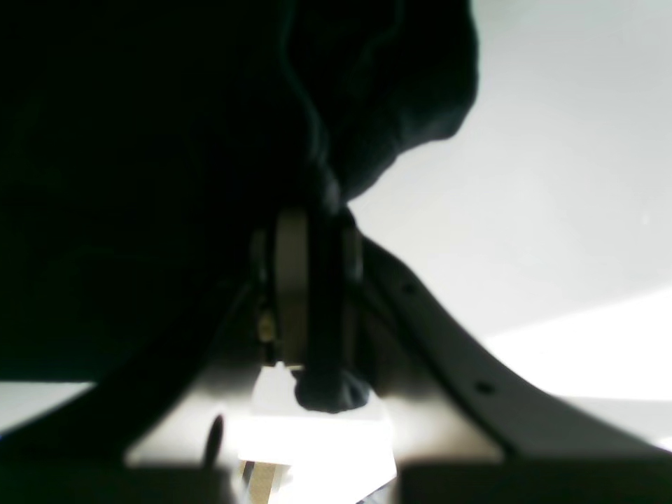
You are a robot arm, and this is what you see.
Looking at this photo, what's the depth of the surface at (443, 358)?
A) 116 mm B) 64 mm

B

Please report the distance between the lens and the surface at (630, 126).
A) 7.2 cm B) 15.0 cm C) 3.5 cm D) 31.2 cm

B

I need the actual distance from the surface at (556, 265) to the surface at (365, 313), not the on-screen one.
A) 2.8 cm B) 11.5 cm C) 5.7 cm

B

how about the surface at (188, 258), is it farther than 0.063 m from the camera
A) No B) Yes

B

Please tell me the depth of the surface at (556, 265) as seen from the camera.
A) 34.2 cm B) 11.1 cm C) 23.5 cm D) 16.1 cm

D

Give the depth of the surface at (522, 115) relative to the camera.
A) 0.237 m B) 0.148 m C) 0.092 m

B

